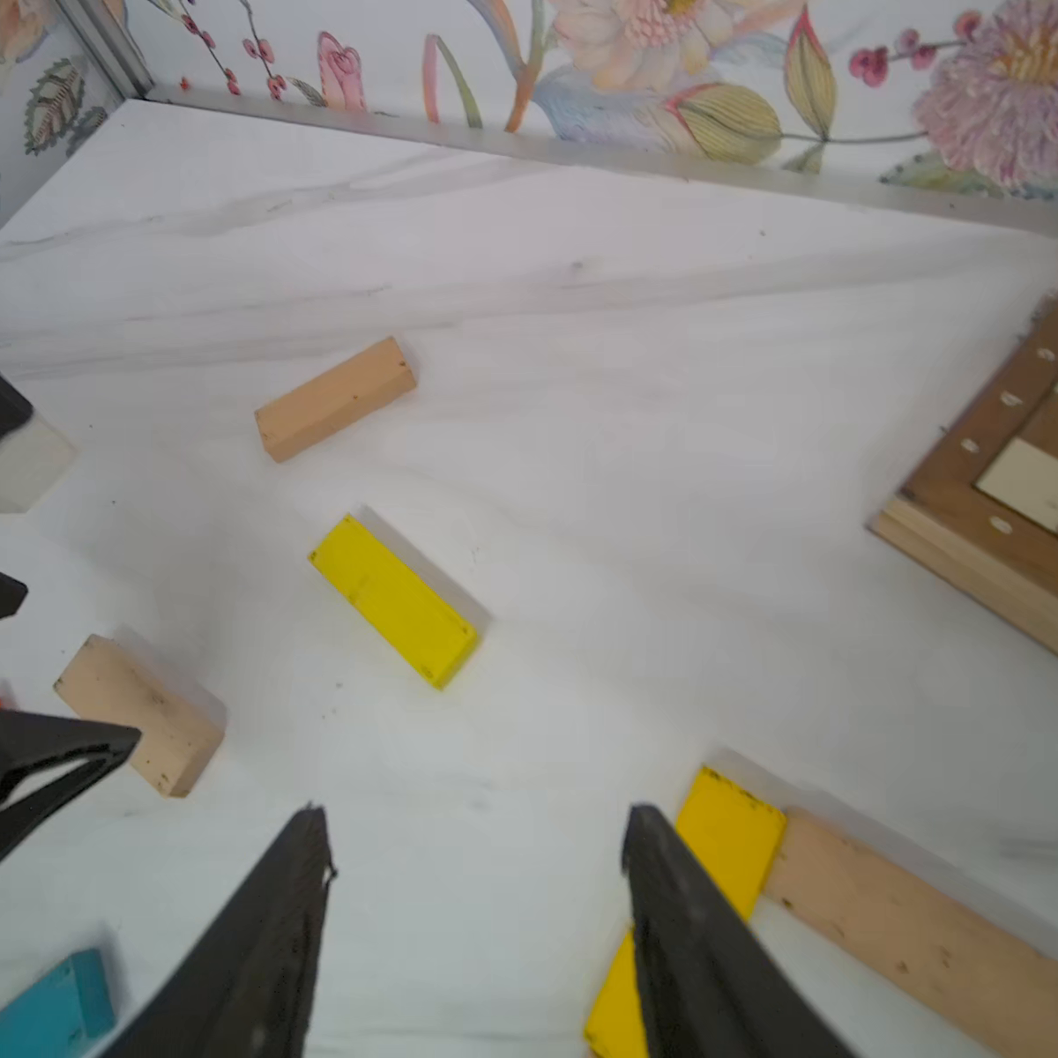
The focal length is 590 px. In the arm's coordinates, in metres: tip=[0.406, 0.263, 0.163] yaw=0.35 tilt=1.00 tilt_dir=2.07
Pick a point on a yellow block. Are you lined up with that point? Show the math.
Yellow block: pixel (406, 611)
Where the gripper would land if lowered vertically: (560, 859)
Error right in the image ≈ -0.060 m
Error up in the image ≈ 0.089 m
Image right, in the arm's axes = (cos(yaw), sin(yaw)) = (cos(0.35), sin(0.35)) = (0.939, 0.343)
Image up, in the arm's axes = (-sin(yaw), cos(yaw)) = (-0.343, 0.939)
Move = error right · image right + error up · image up = -0.060 · (0.939, 0.343) + 0.089 · (-0.343, 0.939) = (-0.087, 0.063) m
New position = tip + move = (0.406, 0.263) + (-0.087, 0.063) = (0.319, 0.326) m
Distance to move = √((-0.087)² + 0.063²) = 0.107 m
Lined up (within 0.02 m)? 0.107 ≥ 0.02, so no
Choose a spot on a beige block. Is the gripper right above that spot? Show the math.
Beige block: pixel (106, 685)
Where the gripper would land if lowered vertically: (560, 859)
Error right in the image ≈ -0.205 m
Error up in the image ≈ 0.065 m
Image right, in the arm's axes = (cos(yaw), sin(yaw)) = (cos(0.35), sin(0.35)) = (0.939, 0.343)
Image up, in the arm's axes = (-sin(yaw), cos(yaw)) = (-0.343, 0.939)
Move = error right · image right + error up · image up = -0.205 · (0.939, 0.343) + 0.065 · (-0.343, 0.939) = (-0.215, -0.009) m
New position = tip + move = (0.406, 0.263) + (-0.215, -0.009) = (0.191, 0.254) m
Distance to move = √((-0.215)² + (-0.009)²) = 0.215 m
Lined up (within 0.02 m)? 0.215 ≥ 0.02, so no
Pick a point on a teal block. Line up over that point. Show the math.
Teal block: pixel (59, 1016)
Where the gripper would land if lowered vertically: (560, 859)
Error right in the image ≈ -0.187 m
Error up in the image ≈ -0.049 m
Image right, in the arm's axes = (cos(yaw), sin(yaw)) = (cos(0.35), sin(0.35)) = (0.939, 0.343)
Image up, in the arm's axes = (-sin(yaw), cos(yaw)) = (-0.343, 0.939)
Move = error right · image right + error up · image up = -0.187 · (0.939, 0.343) + (-0.049) · (-0.343, 0.939) = (-0.159, -0.110) m
New position = tip + move = (0.406, 0.263) + (-0.159, -0.110) = (0.247, 0.153) m
Distance to move = √((-0.159)² + (-0.110)²) = 0.193 m
Lined up already (within 0.02 m)? 0.193 ≥ 0.02, so no
